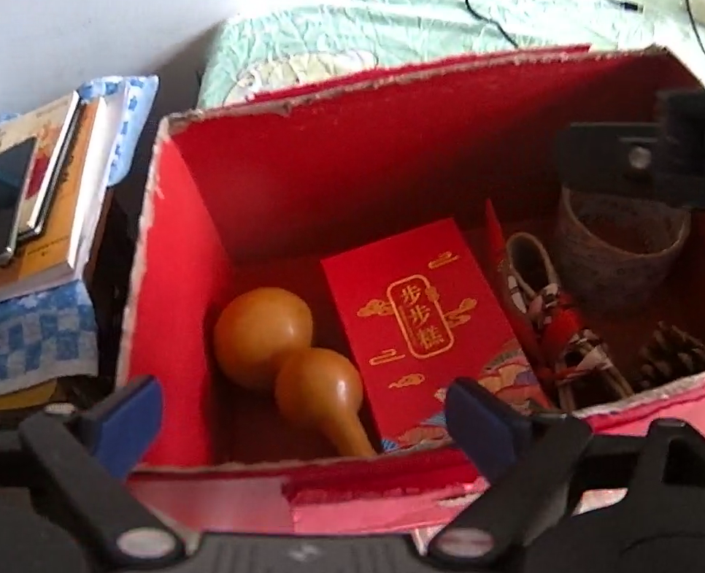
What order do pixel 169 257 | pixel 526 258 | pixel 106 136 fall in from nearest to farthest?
pixel 169 257 → pixel 526 258 → pixel 106 136

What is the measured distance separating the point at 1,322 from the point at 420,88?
1.169 ft

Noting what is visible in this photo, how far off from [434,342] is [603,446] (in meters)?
0.174

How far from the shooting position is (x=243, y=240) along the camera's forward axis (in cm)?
33.9

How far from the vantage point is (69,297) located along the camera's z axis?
0.379 m

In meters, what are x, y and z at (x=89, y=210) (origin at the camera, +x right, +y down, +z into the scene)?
(-0.228, -0.064, 0.431)

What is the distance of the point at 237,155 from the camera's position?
282mm

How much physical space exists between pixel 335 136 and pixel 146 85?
39.8 centimetres

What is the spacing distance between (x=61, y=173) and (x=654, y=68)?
19.23 inches

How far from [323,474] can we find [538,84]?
0.225 metres

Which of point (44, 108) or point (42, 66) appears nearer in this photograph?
point (44, 108)

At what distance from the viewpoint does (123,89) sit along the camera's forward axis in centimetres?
55.0

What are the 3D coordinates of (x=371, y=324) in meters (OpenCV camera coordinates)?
(0.009, 0.019, 0.271)

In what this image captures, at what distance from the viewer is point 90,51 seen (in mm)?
601

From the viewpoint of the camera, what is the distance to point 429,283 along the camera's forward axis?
0.916 feet

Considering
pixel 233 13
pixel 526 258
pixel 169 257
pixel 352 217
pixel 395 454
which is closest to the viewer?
pixel 395 454

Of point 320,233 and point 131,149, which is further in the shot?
point 131,149

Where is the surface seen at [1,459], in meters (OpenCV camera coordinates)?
(-0.059, 0.031, 0.075)

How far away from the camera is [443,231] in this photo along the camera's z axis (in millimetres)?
296

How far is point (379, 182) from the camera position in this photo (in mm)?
312

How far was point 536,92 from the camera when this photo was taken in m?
0.269

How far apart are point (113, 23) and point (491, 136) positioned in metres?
0.532

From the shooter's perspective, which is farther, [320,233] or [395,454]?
[320,233]
